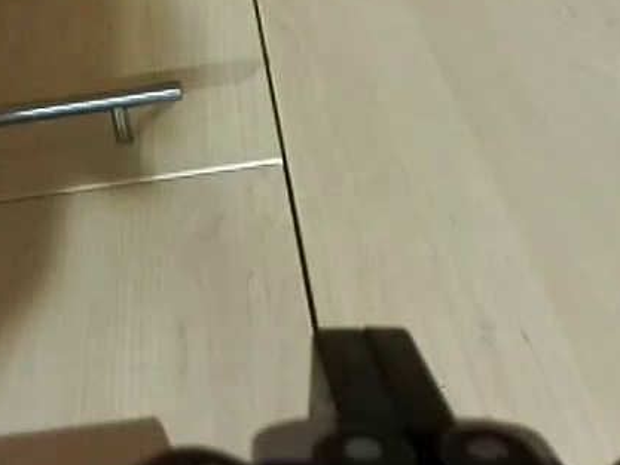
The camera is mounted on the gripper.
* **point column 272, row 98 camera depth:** 0.654 m
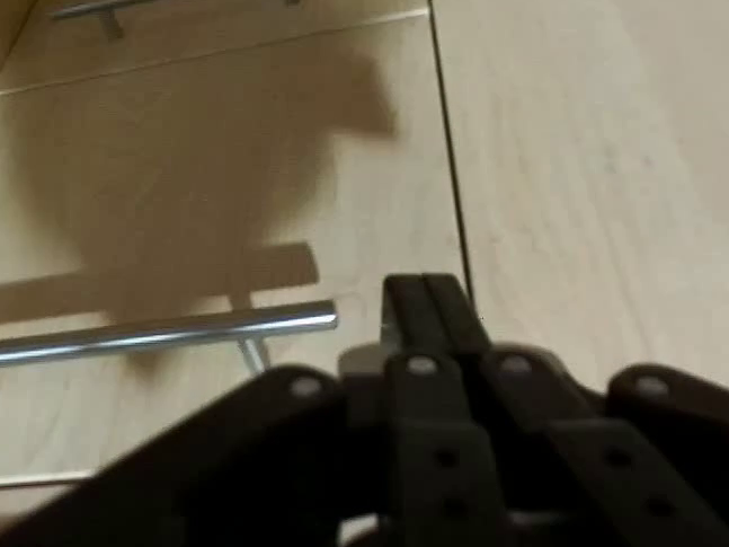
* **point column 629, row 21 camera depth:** 0.467 m
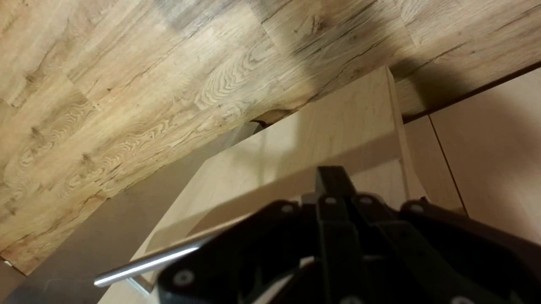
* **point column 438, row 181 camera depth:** 0.499 m
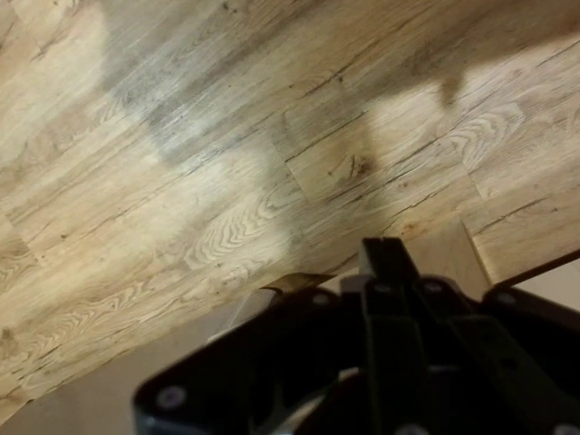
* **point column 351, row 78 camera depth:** 0.776 m
